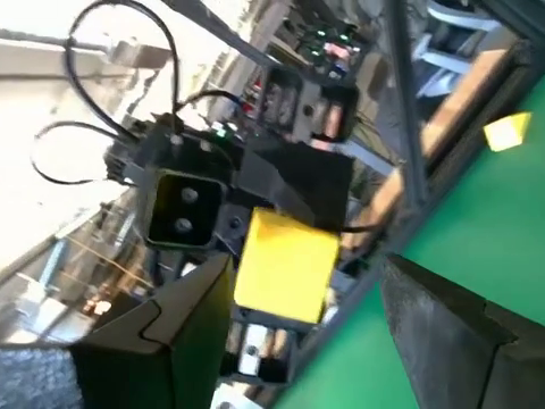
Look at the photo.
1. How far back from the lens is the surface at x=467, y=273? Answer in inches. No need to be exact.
13 in, roughly.
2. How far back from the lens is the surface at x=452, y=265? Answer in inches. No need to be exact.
14 in, roughly.
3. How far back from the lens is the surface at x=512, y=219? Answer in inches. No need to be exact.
12 in, roughly.
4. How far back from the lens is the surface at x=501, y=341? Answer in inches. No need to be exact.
2 in, roughly.
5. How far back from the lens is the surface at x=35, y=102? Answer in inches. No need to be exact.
137 in, roughly.
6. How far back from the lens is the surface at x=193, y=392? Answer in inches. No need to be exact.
3 in, roughly.
